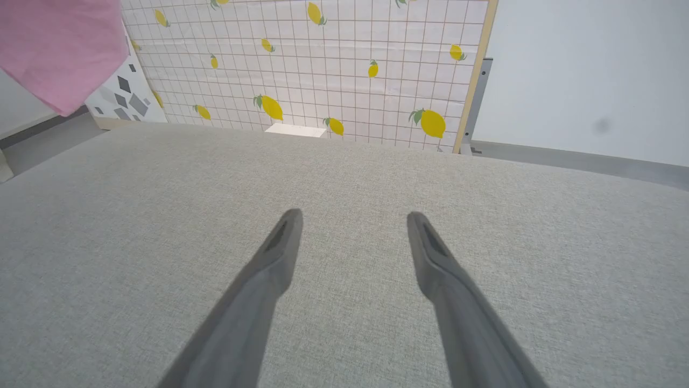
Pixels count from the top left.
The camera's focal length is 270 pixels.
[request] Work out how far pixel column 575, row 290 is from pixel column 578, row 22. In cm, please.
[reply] 92.3 centimetres.
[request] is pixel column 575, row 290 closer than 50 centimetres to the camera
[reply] Yep.
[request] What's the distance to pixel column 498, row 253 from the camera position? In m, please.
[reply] 0.241 metres.
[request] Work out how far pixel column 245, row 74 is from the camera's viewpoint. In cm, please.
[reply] 94.5 centimetres.
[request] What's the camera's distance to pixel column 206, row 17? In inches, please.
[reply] 33.7 inches.
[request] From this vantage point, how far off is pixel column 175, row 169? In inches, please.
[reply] 14.3 inches.
